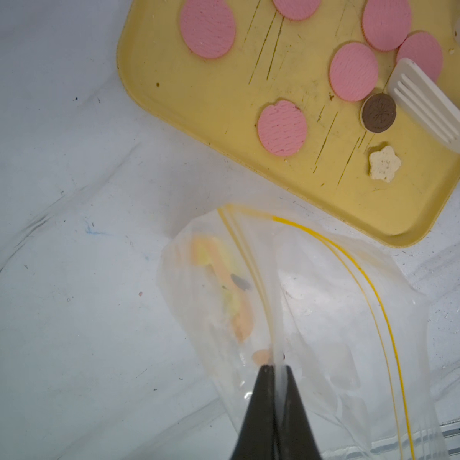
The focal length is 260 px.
**Estimate the camera's range to the yellow tray.
1) 10 cm
2) 21 cm**
2)

**Estimate the camera's range to the dark brown cookie.
1) 60 cm
2) 14 cm
3) 37 cm
4) 22 cm**
4)

**I'm about to grab the dark brown cookie. How wide is it?
1) 5 cm
2) 3 cm**
2)

